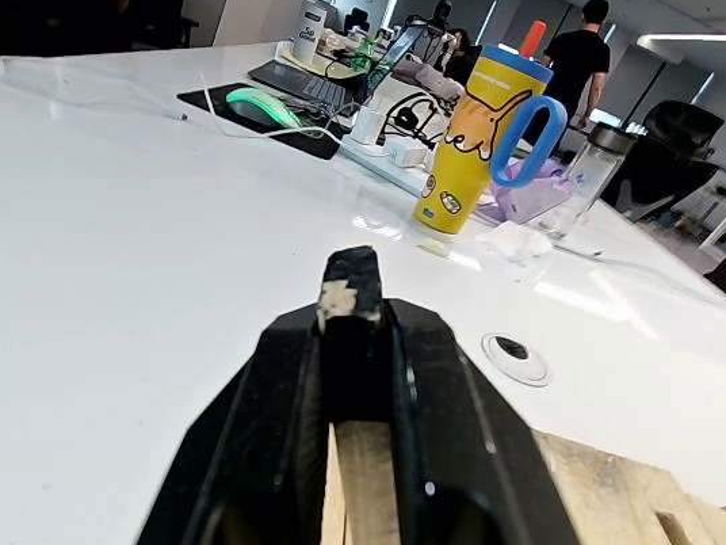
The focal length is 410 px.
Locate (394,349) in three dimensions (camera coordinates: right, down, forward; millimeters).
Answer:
(6, 14, 73)

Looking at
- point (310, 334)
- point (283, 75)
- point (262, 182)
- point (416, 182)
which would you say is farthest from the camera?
point (283, 75)

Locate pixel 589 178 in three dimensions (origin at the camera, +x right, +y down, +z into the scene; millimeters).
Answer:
(354, -146, 654)

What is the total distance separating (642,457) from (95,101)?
546 millimetres

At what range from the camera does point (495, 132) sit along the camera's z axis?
0.468m

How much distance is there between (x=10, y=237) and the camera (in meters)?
0.213

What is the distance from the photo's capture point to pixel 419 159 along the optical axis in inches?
24.55

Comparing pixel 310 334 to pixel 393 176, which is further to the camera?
pixel 393 176

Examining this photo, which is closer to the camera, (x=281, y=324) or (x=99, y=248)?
(x=281, y=324)

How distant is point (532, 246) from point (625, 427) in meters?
0.298

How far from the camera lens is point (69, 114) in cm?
35.1

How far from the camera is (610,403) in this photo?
0.324m

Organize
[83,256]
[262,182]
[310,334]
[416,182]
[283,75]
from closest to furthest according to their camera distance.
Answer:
[310,334] → [83,256] → [262,182] → [416,182] → [283,75]

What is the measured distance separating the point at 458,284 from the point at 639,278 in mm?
449

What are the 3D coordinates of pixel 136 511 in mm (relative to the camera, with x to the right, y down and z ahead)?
(-78, 82, 138)

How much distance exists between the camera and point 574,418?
28.9 centimetres

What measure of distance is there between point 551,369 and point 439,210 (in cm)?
23.2

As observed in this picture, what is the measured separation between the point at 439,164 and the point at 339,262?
0.425 m

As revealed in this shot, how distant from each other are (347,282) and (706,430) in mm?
415

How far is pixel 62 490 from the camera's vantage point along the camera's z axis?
0.439 feet

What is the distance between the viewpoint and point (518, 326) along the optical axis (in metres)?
0.369

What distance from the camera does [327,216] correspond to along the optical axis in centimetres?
39.7

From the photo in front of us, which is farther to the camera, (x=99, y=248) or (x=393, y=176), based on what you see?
(x=393, y=176)
